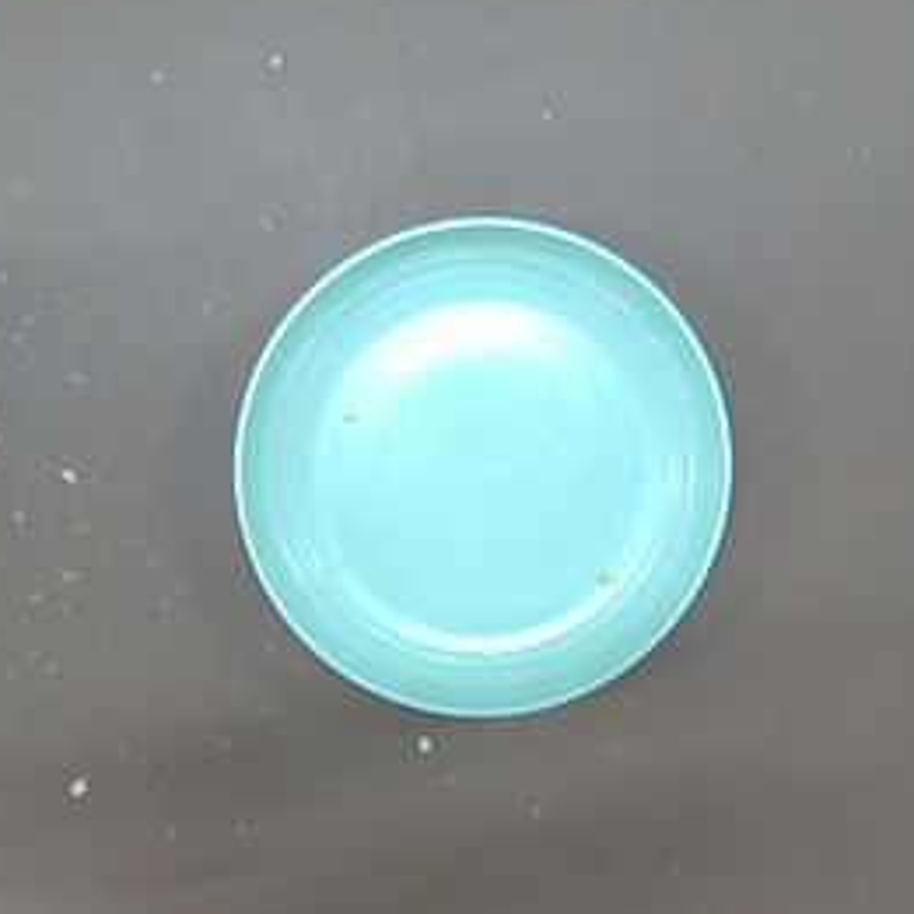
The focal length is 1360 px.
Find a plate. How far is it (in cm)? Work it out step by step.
Position in the image: (481, 432)
Edges: (236, 469), (730, 469)
Size in the image = 730 − 236 = 494 px
Real size ≈ 19.8 cm
Depth = focal length × real size / size in the image = 1360 × 19.8 / 494 = 54.5 cm
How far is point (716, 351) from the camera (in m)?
0.556
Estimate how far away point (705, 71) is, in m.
0.536
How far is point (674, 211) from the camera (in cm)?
54.6
